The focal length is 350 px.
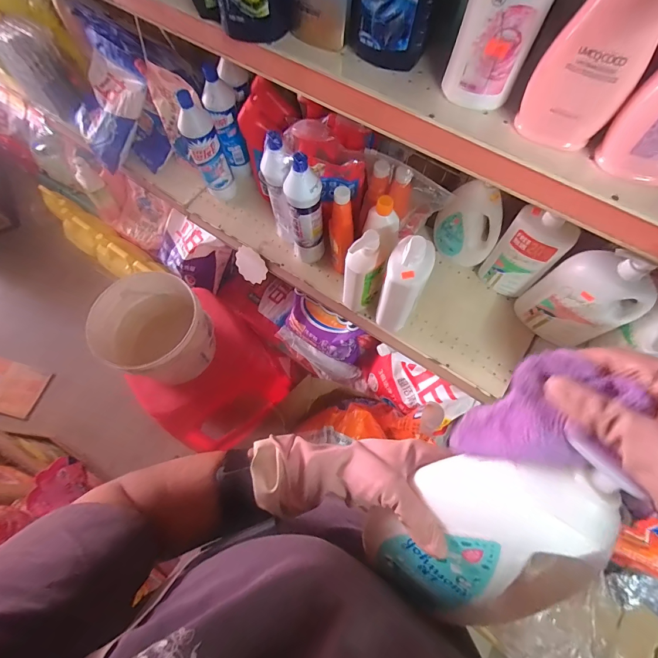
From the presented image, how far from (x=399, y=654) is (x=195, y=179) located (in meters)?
0.989

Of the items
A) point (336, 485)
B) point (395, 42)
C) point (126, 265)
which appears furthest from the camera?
point (126, 265)

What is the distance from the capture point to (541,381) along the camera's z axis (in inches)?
8.78

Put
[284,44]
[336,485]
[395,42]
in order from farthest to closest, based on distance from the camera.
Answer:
[284,44] > [395,42] > [336,485]

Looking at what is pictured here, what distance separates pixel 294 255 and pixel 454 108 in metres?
0.497

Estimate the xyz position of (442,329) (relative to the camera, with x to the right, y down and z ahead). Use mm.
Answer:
(252, 1, 768)

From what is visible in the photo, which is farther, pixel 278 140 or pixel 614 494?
pixel 278 140

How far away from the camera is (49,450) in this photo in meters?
1.161

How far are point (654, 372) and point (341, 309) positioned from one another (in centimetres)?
63.0

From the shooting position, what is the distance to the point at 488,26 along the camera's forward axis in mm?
328

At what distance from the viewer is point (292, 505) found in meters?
0.302

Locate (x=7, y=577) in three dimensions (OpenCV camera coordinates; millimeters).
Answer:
(-164, 127, 177)

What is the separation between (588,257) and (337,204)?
0.445 metres

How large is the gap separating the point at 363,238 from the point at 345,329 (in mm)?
440

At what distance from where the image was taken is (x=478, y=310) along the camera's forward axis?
780 mm

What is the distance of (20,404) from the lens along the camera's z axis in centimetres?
136.9

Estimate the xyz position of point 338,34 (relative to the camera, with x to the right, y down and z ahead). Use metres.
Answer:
(0.011, -0.362, 0.425)

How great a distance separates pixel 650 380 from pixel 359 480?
20.8 cm

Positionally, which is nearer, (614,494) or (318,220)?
(614,494)

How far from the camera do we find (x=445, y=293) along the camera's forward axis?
80.2cm

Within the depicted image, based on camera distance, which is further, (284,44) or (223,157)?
(223,157)

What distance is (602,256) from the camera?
569 mm

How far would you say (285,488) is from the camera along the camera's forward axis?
0.296m
